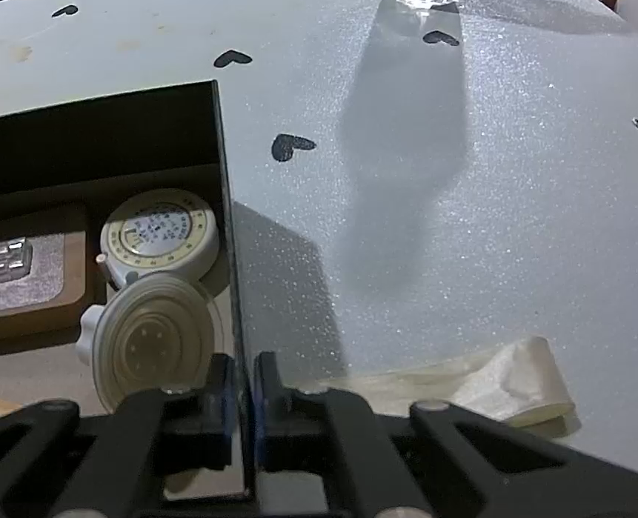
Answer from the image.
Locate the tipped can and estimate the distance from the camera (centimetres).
I can't see the tipped can here.
